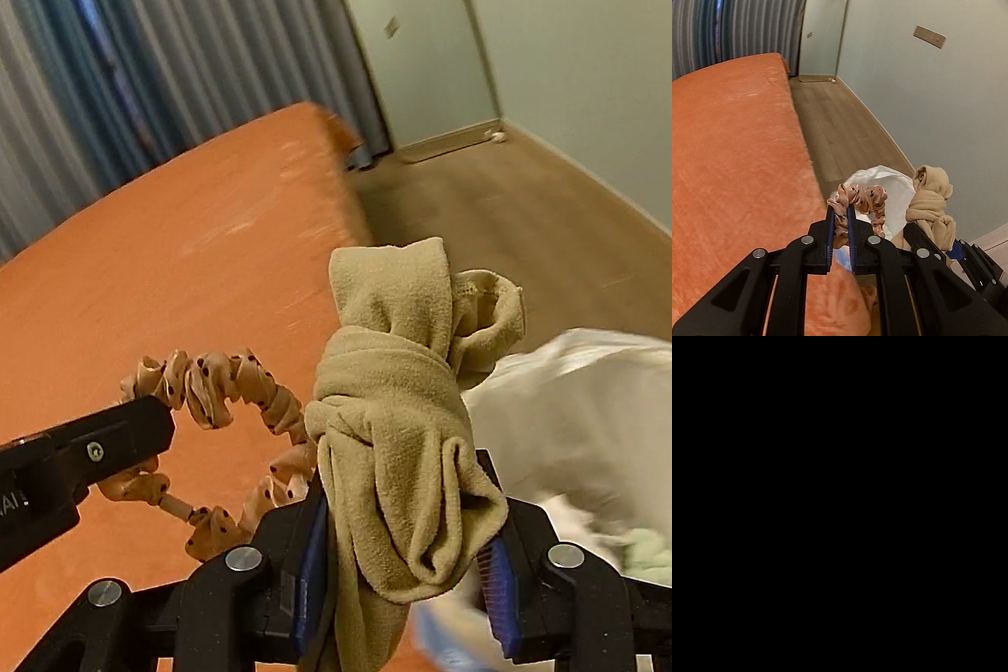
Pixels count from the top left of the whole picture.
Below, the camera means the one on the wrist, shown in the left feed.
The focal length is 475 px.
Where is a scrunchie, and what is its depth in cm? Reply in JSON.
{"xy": [219, 390], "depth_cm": 13.4}
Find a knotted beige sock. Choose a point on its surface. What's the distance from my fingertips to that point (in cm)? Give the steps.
Where the fingertips would meet: at (408, 483), depth ~ 12.9 cm
Knotted beige sock: at (394, 436), depth ~ 8.9 cm
Ahead = object depth - fingertip depth = 8.9 - 12.9 = -4.0 cm
Right of the fingertips ~ -0.3 cm
Down from the fingertips ~ -2.1 cm
Total distance = sqrt(ahead**2 + right**2 + down**2) = sqrt((-4.0)**2 + (-0.3)**2 + (-2.1)**2) = 4.5 cm
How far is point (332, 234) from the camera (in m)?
0.66
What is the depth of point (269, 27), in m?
1.50
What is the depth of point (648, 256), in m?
1.15
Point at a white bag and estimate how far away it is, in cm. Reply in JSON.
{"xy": [653, 428], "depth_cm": 35.0}
